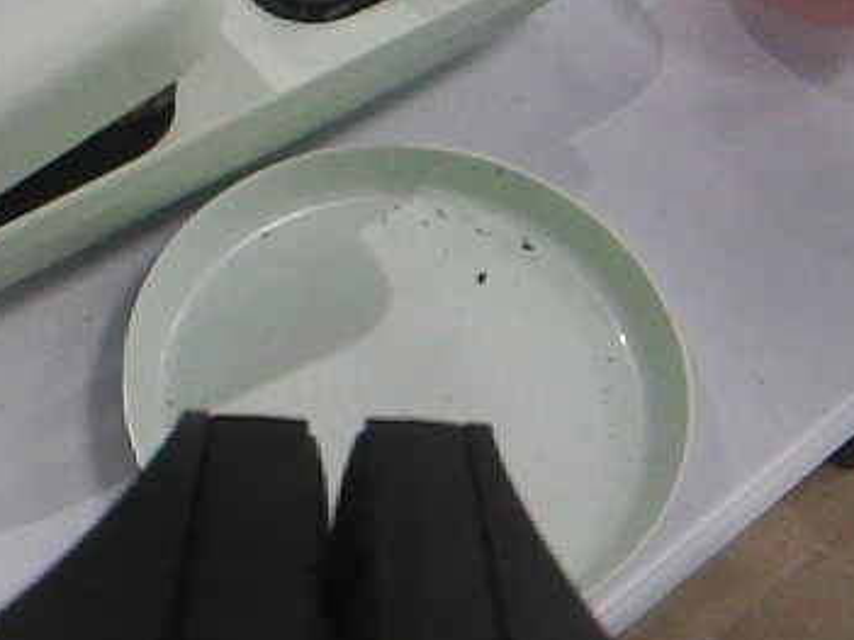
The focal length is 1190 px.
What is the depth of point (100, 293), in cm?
42.4
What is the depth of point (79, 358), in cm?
40.8
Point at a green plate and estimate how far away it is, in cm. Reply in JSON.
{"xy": [354, 285], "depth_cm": 42.4}
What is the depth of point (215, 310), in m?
0.415
